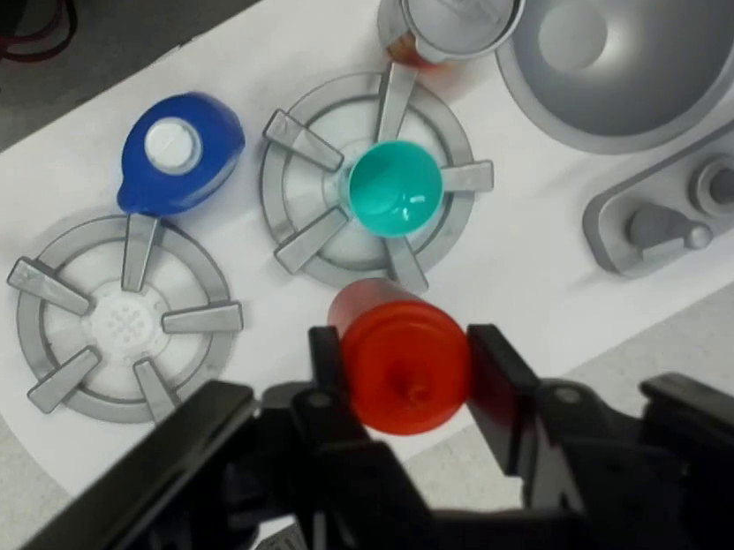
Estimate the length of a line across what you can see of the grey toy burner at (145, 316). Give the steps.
True size ~ 13.4 cm
Edge pixels: (19, 339), (233, 301)
Size in the image = sqrt((233 - 19)**2 + (339 - 301)**2) = 217 px
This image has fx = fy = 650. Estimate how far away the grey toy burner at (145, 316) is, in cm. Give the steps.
Distance from the camera = focal length * true size / size in the image = 650 * 13.4 / 217 = 40.1 cm
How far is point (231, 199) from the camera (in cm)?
39.7
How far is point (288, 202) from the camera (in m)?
0.396
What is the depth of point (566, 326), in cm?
42.4
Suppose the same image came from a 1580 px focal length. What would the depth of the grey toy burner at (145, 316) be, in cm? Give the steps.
Distance from the camera = focal length * true size / size in the image = 1580 * 13.4 / 217 = 97.6 cm
